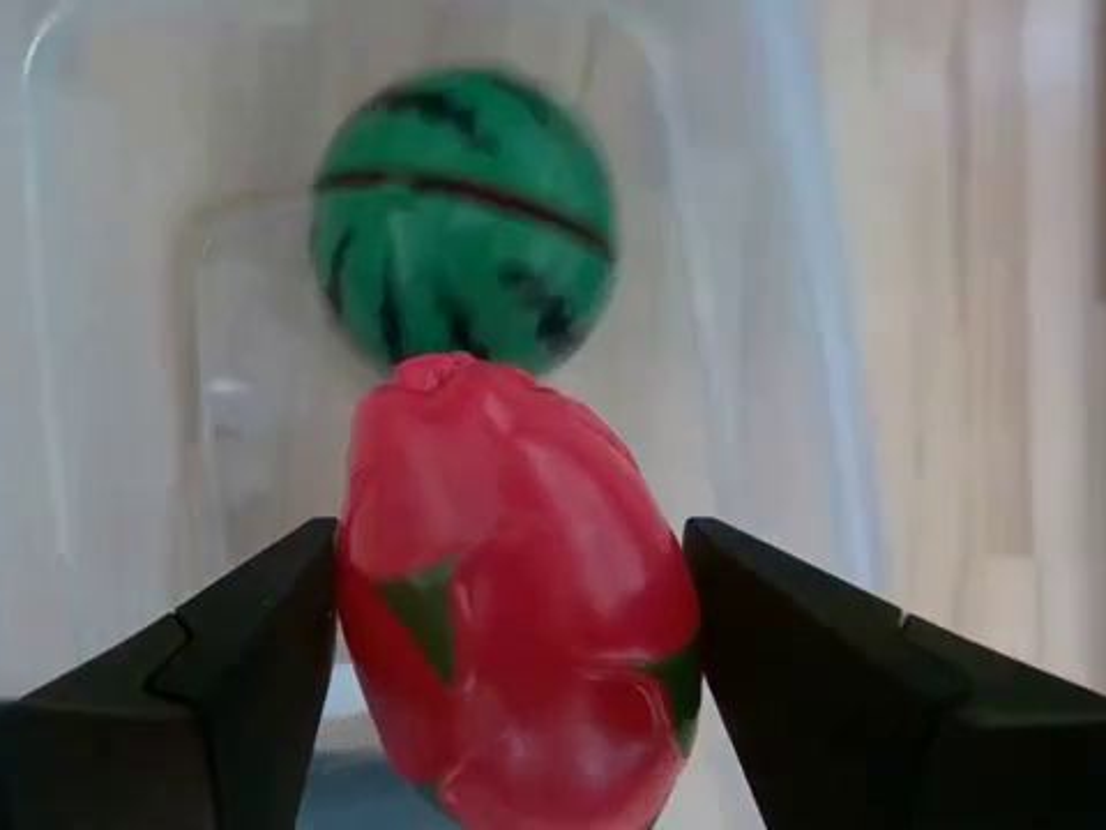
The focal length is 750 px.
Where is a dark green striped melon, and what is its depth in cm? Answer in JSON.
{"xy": [461, 224], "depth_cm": 12.3}
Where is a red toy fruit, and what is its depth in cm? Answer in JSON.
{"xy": [514, 586], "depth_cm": 8.5}
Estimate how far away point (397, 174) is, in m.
0.125
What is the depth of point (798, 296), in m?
0.204
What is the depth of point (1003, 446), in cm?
21.5
